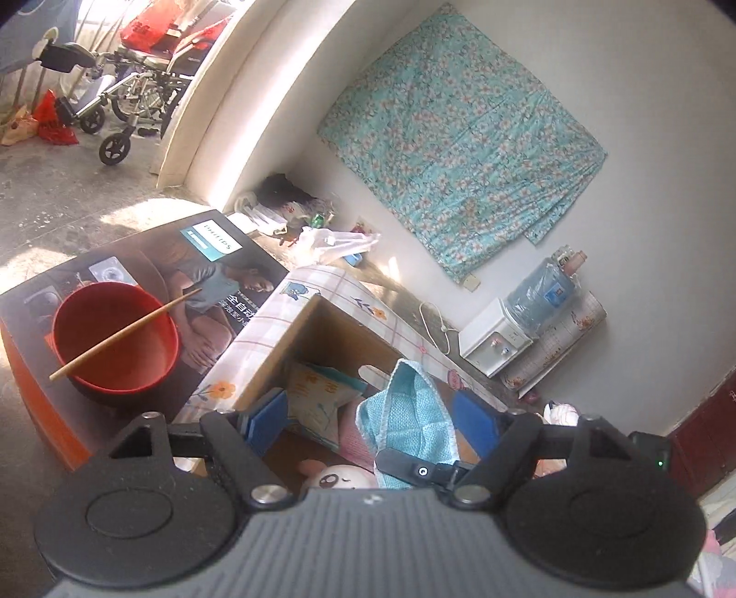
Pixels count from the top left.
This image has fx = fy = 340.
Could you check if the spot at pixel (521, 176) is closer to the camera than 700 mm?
No.
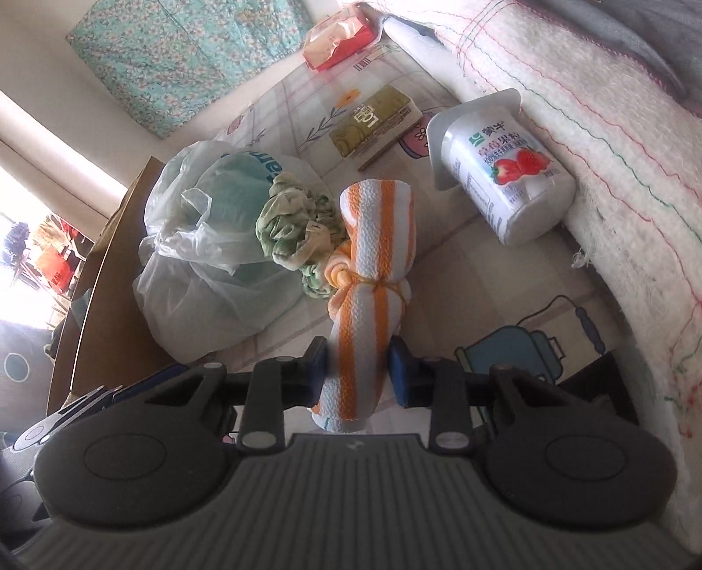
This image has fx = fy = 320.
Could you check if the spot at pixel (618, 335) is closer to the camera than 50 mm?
No.
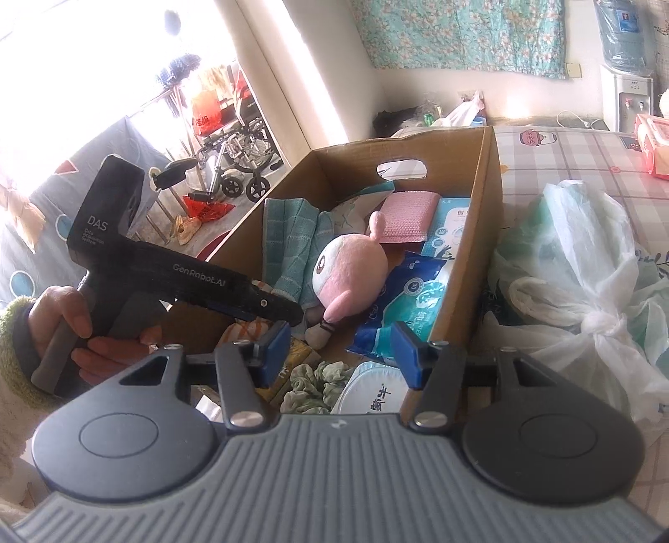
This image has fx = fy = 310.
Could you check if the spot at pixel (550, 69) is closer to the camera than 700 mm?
No.
